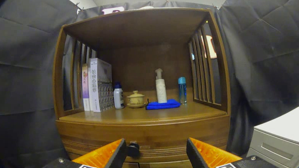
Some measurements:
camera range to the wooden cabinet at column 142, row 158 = 12 inches
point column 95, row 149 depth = 12 inches
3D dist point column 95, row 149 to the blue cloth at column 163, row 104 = 12 inches
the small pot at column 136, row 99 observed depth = 21 inches
